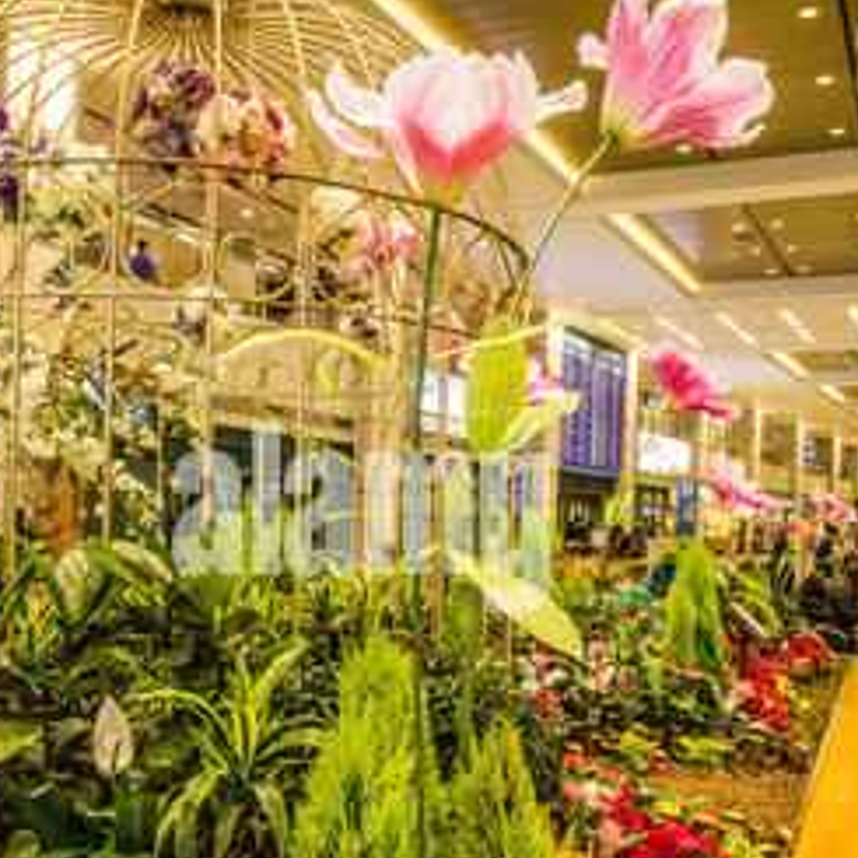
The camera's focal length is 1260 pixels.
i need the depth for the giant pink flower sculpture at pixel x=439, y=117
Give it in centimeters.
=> approx. 172.4 cm
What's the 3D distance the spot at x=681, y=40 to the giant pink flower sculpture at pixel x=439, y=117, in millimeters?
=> approx. 366 mm
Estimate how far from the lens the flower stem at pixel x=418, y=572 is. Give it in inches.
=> approx. 78.5 in
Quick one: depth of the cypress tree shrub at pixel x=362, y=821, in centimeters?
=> approx. 239.7 cm
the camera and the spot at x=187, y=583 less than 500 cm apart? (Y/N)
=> Y
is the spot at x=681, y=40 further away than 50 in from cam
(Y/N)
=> Y
